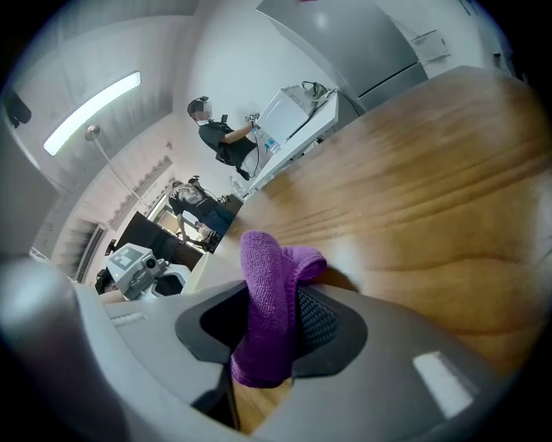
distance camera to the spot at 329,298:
6.6 centimetres
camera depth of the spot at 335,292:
7.2 centimetres
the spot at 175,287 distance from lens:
18.2 centimetres
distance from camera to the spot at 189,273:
18.8 centimetres
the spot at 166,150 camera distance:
278.6 centimetres
